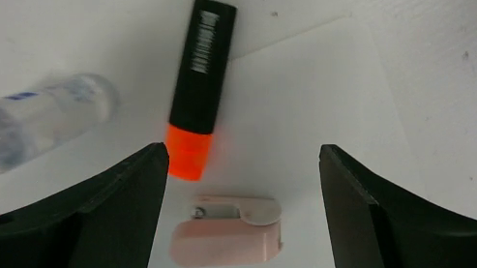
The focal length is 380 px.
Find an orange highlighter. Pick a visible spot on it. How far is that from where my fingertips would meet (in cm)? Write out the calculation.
Where the fingertips would meet: at (242, 152), depth ≈ 14.9 cm
Orange highlighter: at (212, 18), depth ≈ 19.8 cm
Ahead = object depth − fingertip depth = 19.8 − 14.9 = 4.9 cm
Right of the fingertips ≈ -1.8 cm
Down from the fingertips ≈ -6.4 cm
Straight-line distance = √(ahead² + right² + down²) = √(4.9² + (-1.8)² + (-6.4)²) = 8.3 cm
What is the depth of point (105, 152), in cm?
24.8
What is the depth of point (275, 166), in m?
0.231
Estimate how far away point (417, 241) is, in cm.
6.2
